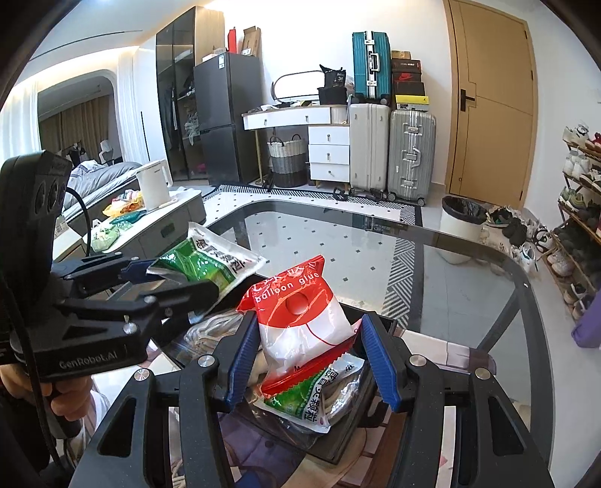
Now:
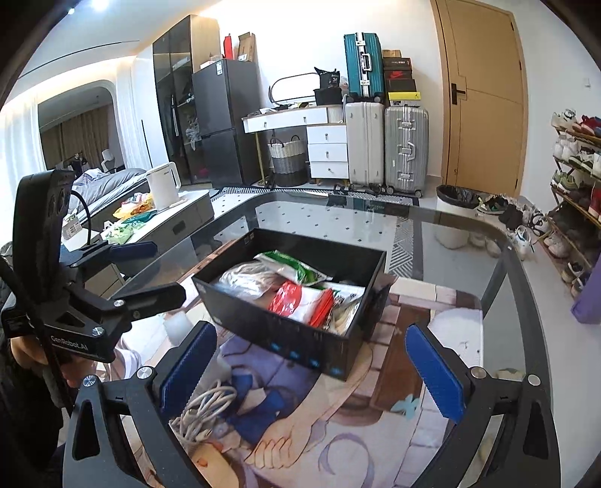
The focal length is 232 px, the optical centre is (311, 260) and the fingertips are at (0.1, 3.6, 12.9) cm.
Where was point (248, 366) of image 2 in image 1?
[224, 440]
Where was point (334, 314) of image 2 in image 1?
[324, 391]
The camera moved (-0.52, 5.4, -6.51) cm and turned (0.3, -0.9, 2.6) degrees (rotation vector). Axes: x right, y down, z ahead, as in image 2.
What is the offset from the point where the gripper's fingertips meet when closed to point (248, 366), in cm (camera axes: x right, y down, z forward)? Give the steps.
Match in image 1: (224, 440)
Lens distortion: too large to triangulate
Depth ≈ 21.3 cm
Right of the camera ≈ -6.5 cm
Down from the camera ≈ 11.0 cm
Offset = (right, down, depth) - fingertips = (-6.5, 11.0, 21.3) - (0.1, 3.6, 12.9) = (-6.6, 7.4, 8.4) cm
If I closed now, would that point be between the fingertips? no
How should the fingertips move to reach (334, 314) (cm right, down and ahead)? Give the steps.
Match in image 1: (324, 391)
Lens distortion: too large to triangulate
Depth ≈ 22.1 cm
Right of the camera ≈ 2.2 cm
Down from the camera ≈ 5.3 cm
Offset = (right, down, depth) - fingertips = (2.2, 5.3, 22.1) - (0.1, 3.6, 12.9) = (2.1, 1.7, 9.2) cm
If I closed now, would that point be between the fingertips? no
